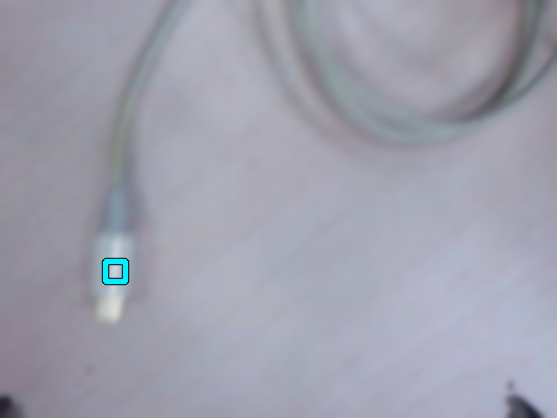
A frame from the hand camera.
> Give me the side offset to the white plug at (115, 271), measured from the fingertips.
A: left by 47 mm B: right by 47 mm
A
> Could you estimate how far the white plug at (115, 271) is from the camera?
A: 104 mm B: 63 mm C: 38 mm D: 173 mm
D
